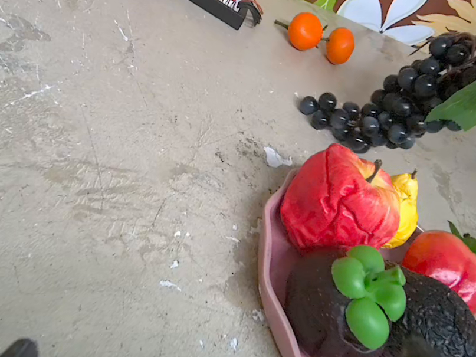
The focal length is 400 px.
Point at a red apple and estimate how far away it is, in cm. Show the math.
Pixel: (342, 198)
Endpoints: (282, 201), (396, 192)
Span in the image = sqrt((396 - 282)^2 + (201 - 192)^2) = 114 px
Actual span ≈ 7.2 cm
Depth = focal length * actual span / span in the image = 400 * 7.2 / 114 = 25.3 cm
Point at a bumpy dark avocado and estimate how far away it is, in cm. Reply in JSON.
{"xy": [440, 318], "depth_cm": 23.1}
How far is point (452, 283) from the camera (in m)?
0.278
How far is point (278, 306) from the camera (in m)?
0.228
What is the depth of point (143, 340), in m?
0.207
